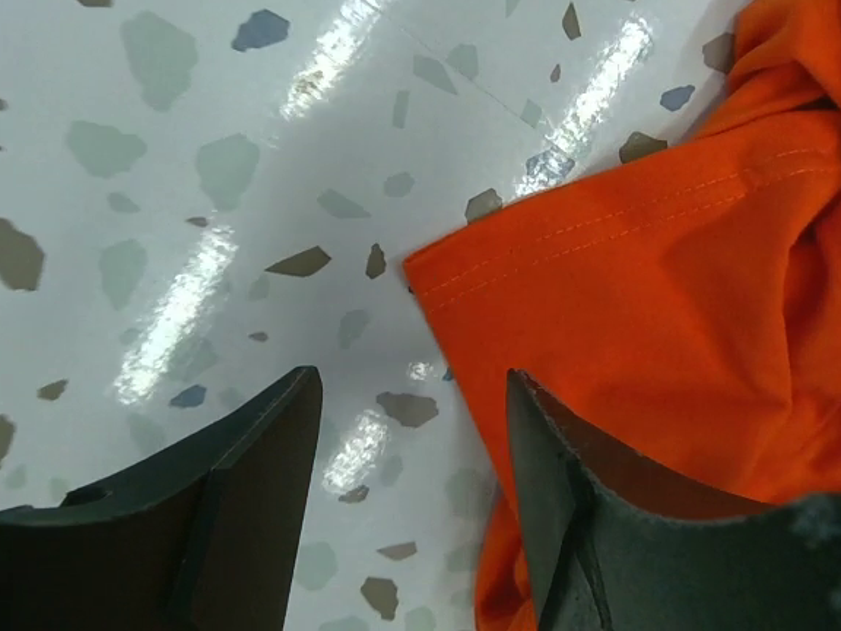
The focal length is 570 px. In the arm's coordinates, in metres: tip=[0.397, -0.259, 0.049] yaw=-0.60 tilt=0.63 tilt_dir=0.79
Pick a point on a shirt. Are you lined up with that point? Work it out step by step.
Shirt: at (667, 310)
Going straight down, the gripper lands at: (401, 339)
Error right in the image: about 0.081 m
Error up in the image: about 0.012 m
Image right, in the arm's axes = (cos(yaw), sin(yaw)) = (cos(-0.60), sin(-0.60)) = (0.825, -0.565)
Image up, in the arm's axes = (-sin(yaw), cos(yaw)) = (0.565, 0.825)
Move = error right * image right + error up * image up = 0.081 * (0.825, -0.565) + 0.012 * (0.565, 0.825) = (0.074, -0.036) m
Target = tip + move = (0.397, -0.259) + (0.074, -0.036) = (0.471, -0.295) m
Length of the move = sqrt(0.074^2 + (-0.036)^2) = 0.082 m
Lined up (within 0.02 m)? 0.082 >= 0.02, so no
